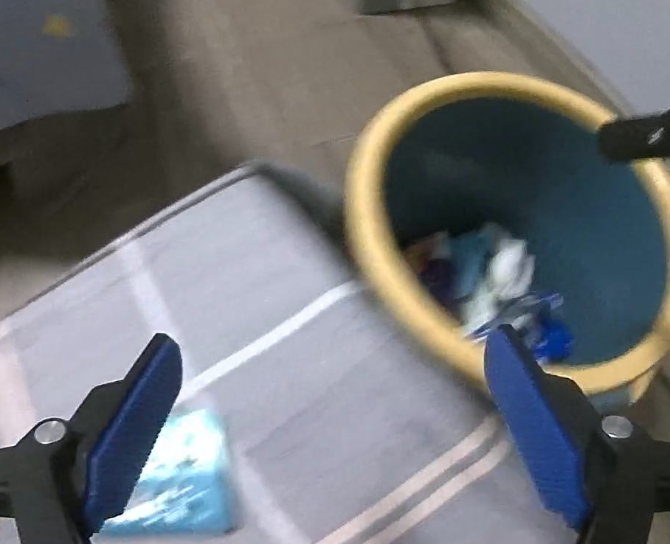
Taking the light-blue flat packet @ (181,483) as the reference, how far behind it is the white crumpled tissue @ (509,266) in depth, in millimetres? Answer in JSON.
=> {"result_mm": 252}
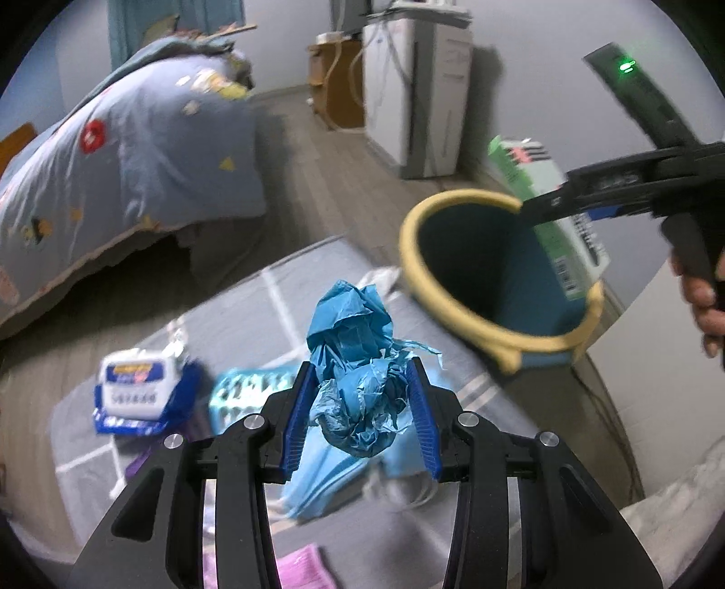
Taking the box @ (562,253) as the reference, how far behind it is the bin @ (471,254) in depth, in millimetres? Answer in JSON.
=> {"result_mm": 269}
